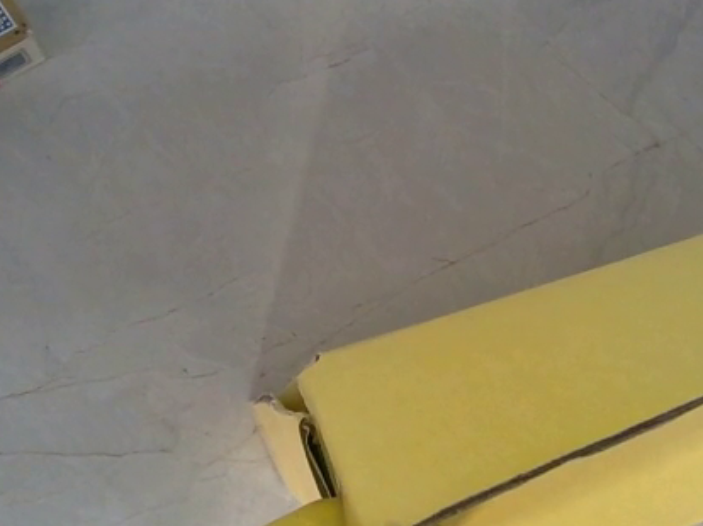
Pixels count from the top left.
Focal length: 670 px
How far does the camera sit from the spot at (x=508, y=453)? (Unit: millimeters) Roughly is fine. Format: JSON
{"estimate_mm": 77}

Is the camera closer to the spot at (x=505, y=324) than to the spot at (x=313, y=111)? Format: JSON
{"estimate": true}

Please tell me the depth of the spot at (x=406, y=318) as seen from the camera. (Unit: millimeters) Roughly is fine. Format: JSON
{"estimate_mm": 232}

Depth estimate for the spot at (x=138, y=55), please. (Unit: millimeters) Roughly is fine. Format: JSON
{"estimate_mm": 222}

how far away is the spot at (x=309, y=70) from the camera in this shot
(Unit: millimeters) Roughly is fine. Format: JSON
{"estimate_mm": 234}

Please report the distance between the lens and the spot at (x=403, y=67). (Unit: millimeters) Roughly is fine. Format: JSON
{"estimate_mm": 241}

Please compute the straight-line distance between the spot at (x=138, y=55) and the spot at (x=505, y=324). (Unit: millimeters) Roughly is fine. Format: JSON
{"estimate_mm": 172}

